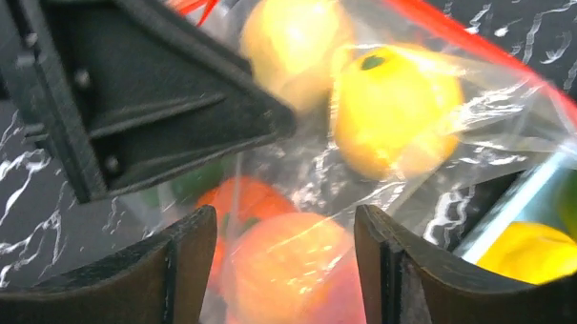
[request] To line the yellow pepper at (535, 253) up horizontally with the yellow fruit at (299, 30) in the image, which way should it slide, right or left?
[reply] Left
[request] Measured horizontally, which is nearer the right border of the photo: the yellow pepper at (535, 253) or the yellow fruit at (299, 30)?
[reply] The yellow pepper
